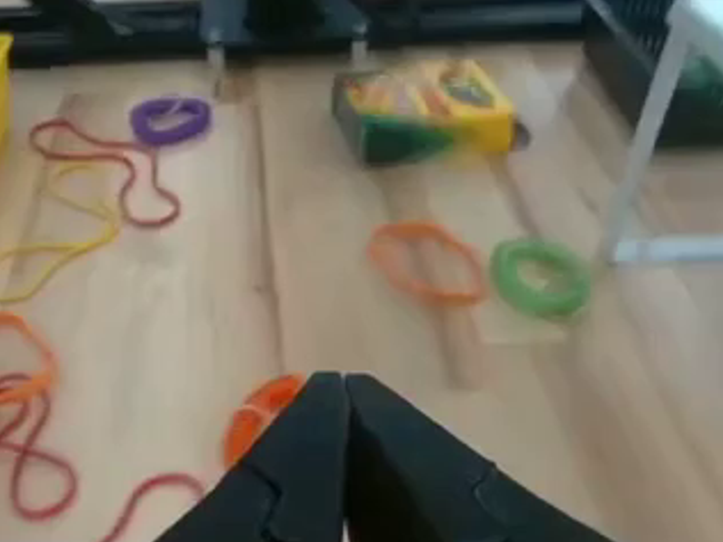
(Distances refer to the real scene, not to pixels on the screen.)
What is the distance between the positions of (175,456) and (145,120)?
265 mm

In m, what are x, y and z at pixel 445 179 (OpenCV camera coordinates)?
(0.048, -0.055, 0.452)

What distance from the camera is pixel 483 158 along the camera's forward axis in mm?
470

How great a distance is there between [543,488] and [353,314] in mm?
118

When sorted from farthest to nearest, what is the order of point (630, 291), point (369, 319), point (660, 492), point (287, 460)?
1. point (630, 291)
2. point (369, 319)
3. point (660, 492)
4. point (287, 460)

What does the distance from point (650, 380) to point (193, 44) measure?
0.396m

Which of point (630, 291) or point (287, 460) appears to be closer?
point (287, 460)

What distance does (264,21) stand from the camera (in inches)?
21.75

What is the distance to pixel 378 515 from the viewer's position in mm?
81

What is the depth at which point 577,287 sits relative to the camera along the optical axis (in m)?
0.380

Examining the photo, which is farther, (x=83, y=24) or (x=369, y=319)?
(x=83, y=24)

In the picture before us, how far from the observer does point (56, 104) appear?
0.500m

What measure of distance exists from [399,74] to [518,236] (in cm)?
14.7

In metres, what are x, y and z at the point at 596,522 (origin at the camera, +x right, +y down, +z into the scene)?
(0.087, 0.095, 0.289)

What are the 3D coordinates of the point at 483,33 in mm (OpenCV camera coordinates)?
(93, -185, 589)

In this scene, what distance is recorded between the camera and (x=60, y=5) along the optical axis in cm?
52.5

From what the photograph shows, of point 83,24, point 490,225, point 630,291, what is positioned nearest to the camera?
point 630,291

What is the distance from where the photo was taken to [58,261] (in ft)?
1.241

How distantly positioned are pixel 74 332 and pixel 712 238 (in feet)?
1.110

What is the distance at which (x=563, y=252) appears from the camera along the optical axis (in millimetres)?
398

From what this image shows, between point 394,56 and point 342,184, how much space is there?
17.1 centimetres

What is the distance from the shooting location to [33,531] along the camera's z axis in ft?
0.877
